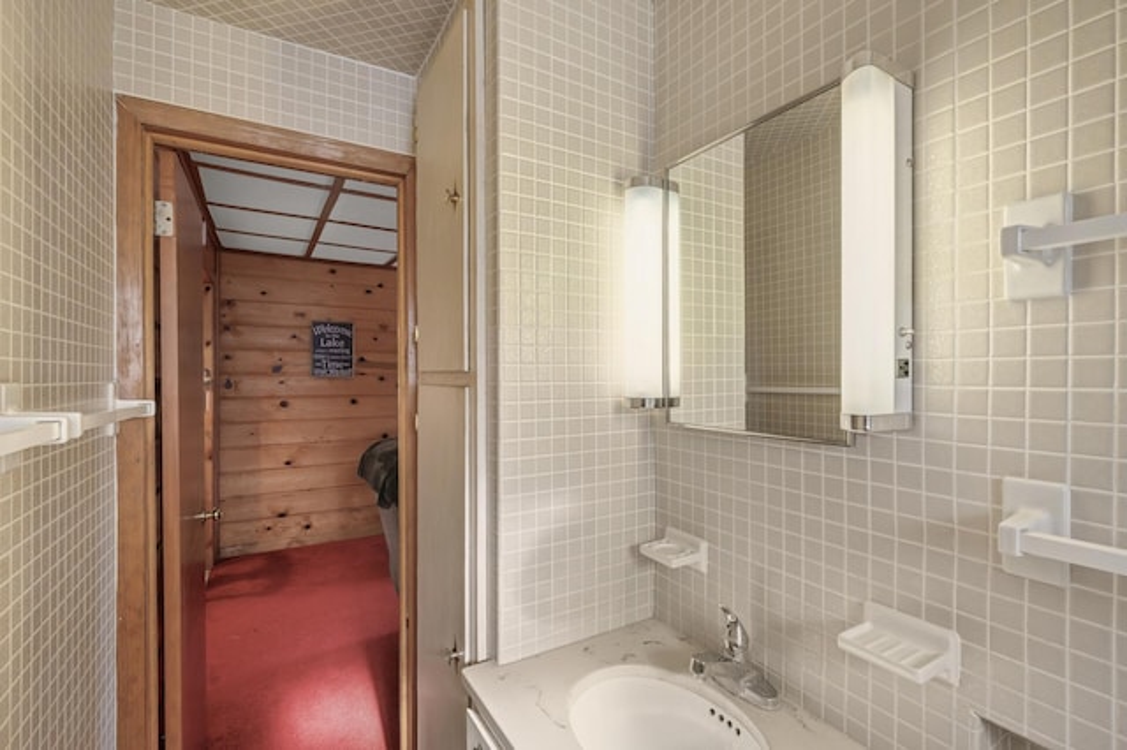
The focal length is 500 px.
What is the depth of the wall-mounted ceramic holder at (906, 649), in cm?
73.8
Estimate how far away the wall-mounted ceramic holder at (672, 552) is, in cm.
115.4
